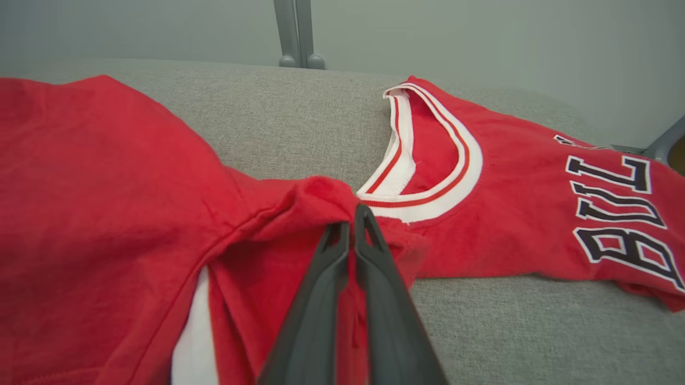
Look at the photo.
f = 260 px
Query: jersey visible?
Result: yes
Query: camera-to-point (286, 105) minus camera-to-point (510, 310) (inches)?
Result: 4.2
